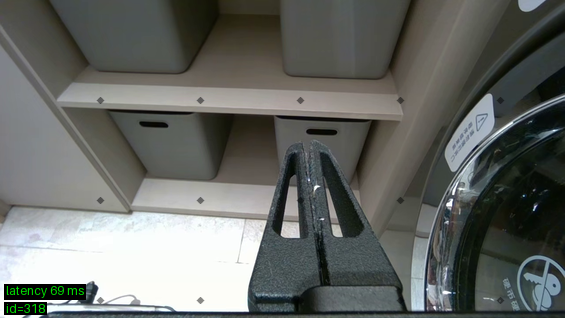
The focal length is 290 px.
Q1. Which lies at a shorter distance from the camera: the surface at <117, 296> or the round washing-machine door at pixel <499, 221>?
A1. The round washing-machine door at pixel <499, 221>.

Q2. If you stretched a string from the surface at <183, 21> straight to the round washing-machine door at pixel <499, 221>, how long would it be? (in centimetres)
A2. 64.9 centimeters.

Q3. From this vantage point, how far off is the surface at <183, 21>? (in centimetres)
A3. 60.4 centimeters.

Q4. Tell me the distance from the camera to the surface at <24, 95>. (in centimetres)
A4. 56.6 centimeters.

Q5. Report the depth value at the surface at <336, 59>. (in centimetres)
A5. 60.4 centimeters.

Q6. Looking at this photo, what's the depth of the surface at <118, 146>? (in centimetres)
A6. 79.9 centimeters.

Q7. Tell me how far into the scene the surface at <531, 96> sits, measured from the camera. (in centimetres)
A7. 26.4 centimeters.

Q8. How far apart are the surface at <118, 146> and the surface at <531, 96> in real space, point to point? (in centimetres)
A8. 87.8 centimeters.

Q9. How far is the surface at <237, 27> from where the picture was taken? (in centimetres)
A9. 81.5 centimeters.

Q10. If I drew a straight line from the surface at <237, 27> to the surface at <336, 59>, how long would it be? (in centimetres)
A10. 36.4 centimeters.

